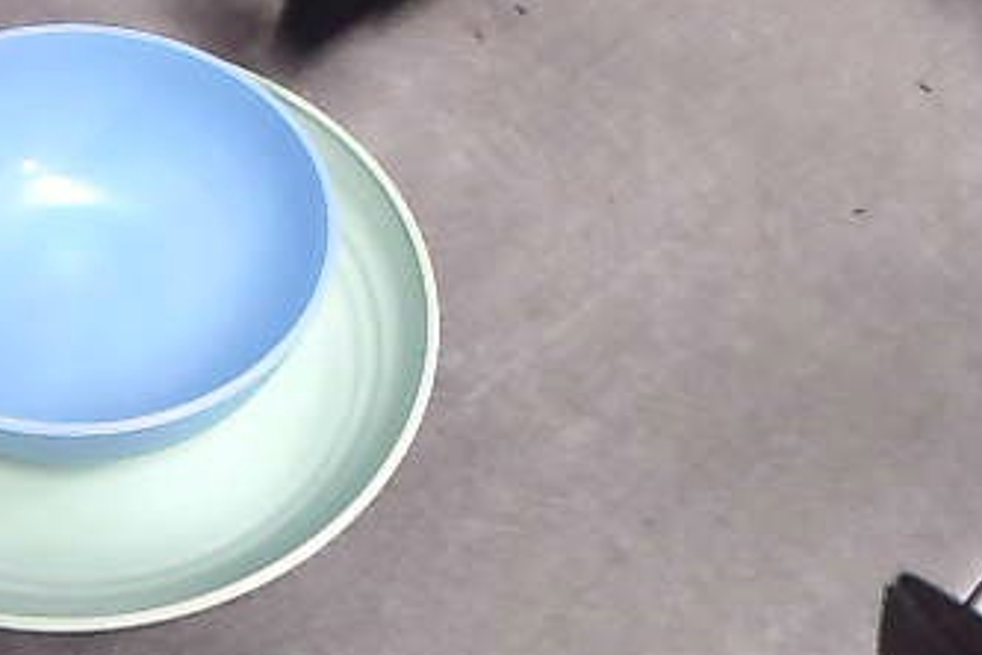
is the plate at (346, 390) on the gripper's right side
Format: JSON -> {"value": false}
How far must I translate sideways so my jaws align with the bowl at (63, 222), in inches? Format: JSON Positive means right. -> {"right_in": -4.2}
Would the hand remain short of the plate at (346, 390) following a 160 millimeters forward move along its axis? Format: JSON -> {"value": true}
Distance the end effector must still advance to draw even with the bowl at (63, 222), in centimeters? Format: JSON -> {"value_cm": 27.6}
